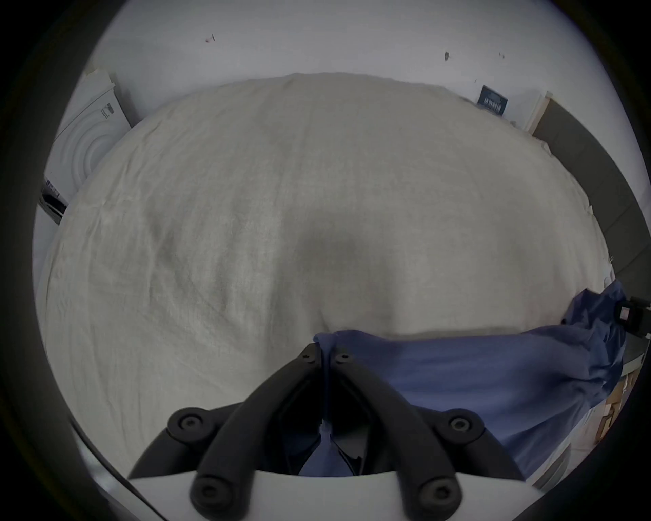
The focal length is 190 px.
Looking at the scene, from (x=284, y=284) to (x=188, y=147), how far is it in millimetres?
307

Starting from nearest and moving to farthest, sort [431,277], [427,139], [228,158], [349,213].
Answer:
1. [431,277]
2. [349,213]
3. [228,158]
4. [427,139]

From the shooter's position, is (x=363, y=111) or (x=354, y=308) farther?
(x=363, y=111)

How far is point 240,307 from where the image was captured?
0.13 m

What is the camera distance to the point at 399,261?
0.15 meters

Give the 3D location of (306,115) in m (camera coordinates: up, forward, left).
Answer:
(0.241, 0.258, 0.032)

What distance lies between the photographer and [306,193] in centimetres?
17.7

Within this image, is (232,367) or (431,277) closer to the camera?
(232,367)

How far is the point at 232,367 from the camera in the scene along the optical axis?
115 mm

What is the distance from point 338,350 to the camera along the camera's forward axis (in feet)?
0.31

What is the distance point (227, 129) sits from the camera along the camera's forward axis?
9.77 inches

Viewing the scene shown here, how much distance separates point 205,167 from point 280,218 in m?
0.15

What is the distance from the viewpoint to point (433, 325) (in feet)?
0.42

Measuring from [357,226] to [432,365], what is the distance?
129 millimetres

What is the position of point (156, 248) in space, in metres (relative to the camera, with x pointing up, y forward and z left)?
(0.014, 0.153, 0.181)

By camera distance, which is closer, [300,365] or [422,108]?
[300,365]

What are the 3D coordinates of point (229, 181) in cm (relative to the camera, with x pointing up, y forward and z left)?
(8.9, 18.6, 10.9)

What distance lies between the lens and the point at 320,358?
0.293ft

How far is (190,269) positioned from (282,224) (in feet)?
0.31

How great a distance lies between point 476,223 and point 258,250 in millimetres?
227

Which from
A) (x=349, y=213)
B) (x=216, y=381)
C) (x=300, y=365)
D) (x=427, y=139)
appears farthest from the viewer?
(x=427, y=139)

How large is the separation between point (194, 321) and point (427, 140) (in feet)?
1.21

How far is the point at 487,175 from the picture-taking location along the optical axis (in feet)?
0.69
